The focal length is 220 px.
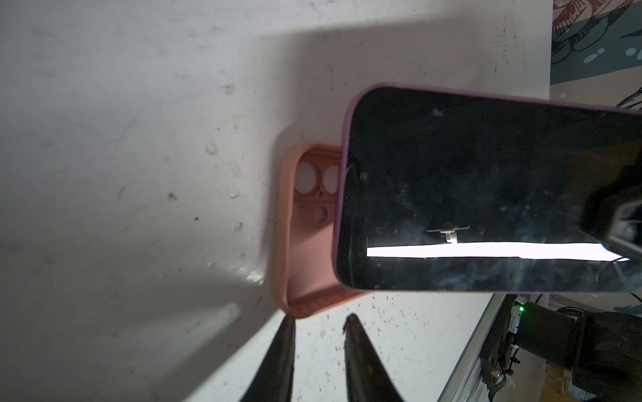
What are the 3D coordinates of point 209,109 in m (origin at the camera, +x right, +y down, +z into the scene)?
(-0.037, -0.027, 0.076)

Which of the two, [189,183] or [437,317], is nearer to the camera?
[189,183]

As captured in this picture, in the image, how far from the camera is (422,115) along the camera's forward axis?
0.075 m

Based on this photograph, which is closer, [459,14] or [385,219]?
[385,219]

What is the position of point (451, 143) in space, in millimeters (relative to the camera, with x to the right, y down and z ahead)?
(46, -17, 78)

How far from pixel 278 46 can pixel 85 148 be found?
6.9cm

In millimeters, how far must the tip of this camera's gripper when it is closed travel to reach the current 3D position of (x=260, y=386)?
37

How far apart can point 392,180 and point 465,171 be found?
0.091 ft

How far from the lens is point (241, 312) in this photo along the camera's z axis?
0.094 m

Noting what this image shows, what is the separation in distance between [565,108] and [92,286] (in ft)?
0.539

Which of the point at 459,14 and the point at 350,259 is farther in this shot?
the point at 459,14

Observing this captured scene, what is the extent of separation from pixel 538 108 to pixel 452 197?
0.041 m

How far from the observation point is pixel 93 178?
0.062 meters

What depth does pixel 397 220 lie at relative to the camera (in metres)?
0.080

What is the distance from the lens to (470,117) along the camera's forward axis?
0.077m

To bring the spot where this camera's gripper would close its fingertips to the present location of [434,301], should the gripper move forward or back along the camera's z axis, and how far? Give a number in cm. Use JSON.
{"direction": "forward", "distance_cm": 10.7}

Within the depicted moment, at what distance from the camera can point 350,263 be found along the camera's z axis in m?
0.081

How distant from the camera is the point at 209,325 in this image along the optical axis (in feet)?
0.286

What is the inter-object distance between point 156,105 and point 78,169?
26mm

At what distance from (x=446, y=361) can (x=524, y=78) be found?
13.47 inches

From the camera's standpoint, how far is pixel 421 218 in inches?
3.21

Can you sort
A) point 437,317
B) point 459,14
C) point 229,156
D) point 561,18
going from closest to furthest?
point 229,156
point 459,14
point 437,317
point 561,18

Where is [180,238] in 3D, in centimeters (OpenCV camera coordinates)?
(-4.7, 1.3, 7.7)

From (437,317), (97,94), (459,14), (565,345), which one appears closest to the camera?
(97,94)

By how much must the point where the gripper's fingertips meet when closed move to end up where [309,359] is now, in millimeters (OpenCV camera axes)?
(-5, 30, 25)

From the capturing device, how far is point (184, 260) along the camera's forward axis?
79 millimetres

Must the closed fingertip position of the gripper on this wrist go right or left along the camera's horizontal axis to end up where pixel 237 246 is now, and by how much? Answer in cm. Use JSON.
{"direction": "left", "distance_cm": 3.2}
